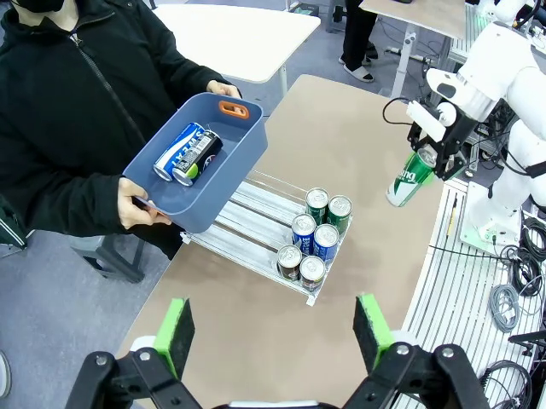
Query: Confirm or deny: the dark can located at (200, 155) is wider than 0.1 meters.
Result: no
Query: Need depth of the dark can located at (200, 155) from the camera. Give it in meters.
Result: About 0.602 meters from the camera.
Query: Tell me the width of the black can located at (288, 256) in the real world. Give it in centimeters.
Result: I'd put it at 4.6 centimeters.
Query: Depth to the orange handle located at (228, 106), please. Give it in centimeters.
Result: Close to 64.6 centimeters.
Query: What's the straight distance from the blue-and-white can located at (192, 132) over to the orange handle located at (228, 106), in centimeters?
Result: The distance is about 9.7 centimeters.
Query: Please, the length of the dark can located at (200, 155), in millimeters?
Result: About 125 millimeters, I think.
